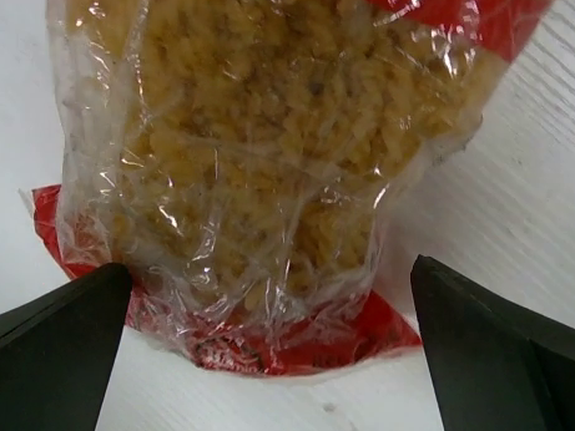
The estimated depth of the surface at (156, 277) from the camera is 139mm.
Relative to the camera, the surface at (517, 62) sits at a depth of 158mm.
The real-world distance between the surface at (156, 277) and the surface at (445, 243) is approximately 103mm.
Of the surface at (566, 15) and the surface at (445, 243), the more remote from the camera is the surface at (445, 243).
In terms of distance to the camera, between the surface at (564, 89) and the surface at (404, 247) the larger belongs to the surface at (404, 247).
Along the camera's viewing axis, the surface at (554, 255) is 169mm out.
